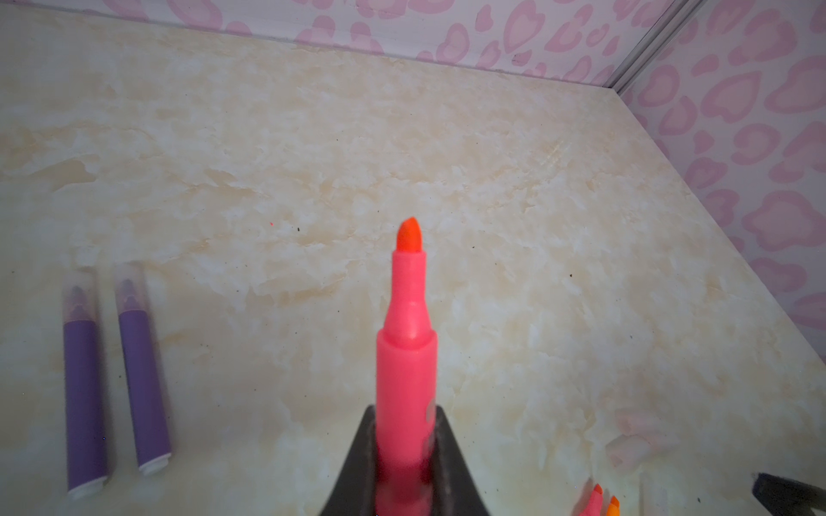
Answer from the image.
Question: Seen from the camera, is the motion left or right when the hand shifts sideways from where the pink pen at <405, 339> is to where the purple pen at <153, 448> is?
Answer: Left.

Question: Is the purple pen at <153, 448> closer to the image's right edge than to its left edge?
Answer: No.

